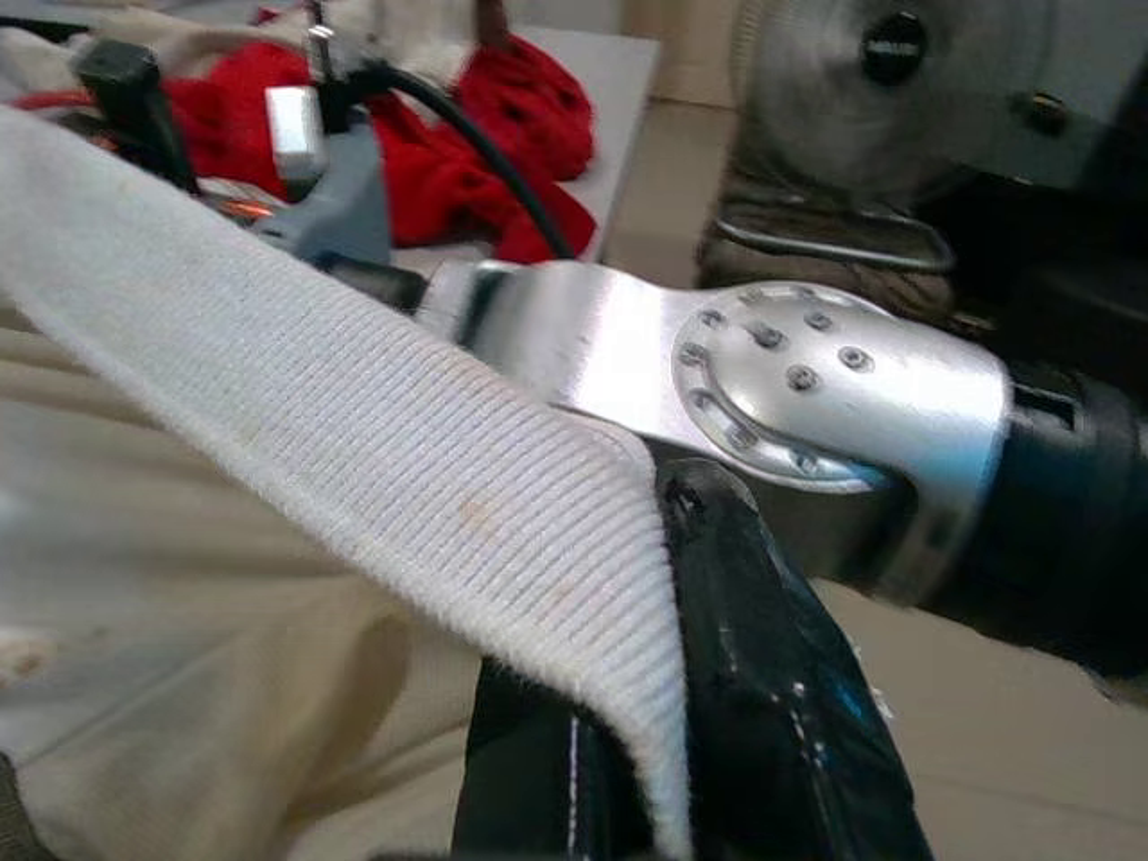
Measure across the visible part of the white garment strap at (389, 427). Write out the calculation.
True size ≈ 2.2 cm
Edges: (304, 529), (457, 348)
Apparent size = √((457 - 304)² + (529 - 348)²) = 237 px
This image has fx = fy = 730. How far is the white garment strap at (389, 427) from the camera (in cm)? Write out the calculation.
Depth = focal length × true size / apparent size = 730 × 2.2 / 237 = 6.8 cm
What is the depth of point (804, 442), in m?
0.136
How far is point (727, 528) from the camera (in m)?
0.072
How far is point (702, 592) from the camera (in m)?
0.065
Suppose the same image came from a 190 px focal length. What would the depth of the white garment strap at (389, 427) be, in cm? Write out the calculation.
Depth = focal length × true size / apparent size = 190 × 2.2 / 237 = 1.8 cm
